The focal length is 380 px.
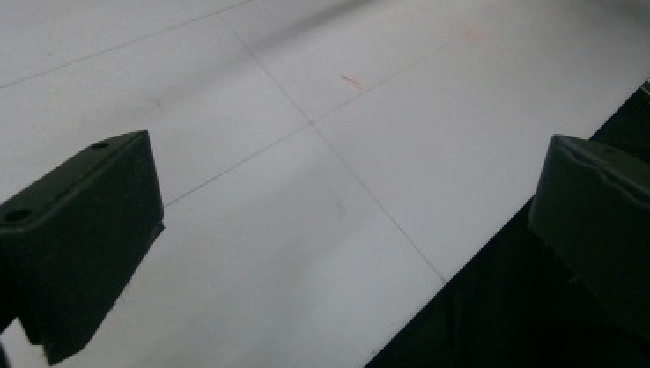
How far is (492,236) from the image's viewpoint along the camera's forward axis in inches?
8.13

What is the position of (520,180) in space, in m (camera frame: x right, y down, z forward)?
(0.116, -0.002, 0.228)

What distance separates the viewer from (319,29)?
24.1 cm

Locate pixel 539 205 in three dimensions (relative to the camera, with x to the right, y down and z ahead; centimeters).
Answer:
(5.1, 0.5, 9.1)

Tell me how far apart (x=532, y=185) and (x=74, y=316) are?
23.5 centimetres

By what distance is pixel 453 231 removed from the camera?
0.202m

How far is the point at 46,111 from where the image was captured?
0.176 meters

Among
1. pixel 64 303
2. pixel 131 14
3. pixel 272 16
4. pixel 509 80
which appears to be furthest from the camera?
pixel 509 80

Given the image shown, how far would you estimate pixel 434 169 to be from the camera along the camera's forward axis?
215 millimetres

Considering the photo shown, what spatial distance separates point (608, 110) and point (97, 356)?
341 mm

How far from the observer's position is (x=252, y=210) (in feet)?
0.590

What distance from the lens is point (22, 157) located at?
0.165 m

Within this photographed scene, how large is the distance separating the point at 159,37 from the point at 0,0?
8.0 centimetres

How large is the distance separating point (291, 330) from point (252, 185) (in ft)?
0.225

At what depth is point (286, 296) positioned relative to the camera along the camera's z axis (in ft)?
0.547

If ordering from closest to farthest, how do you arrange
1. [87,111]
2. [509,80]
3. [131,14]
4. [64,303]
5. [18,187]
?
[64,303]
[18,187]
[87,111]
[131,14]
[509,80]

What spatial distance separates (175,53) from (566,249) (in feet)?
0.659

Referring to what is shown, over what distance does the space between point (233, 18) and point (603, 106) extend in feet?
0.867

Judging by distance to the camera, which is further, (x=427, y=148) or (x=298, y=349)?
(x=427, y=148)

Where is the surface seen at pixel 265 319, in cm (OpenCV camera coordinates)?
(-2.5, 5.7, 16.1)

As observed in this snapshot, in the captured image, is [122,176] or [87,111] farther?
[87,111]

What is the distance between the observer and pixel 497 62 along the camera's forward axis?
268 millimetres

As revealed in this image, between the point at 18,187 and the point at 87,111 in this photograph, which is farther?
the point at 87,111
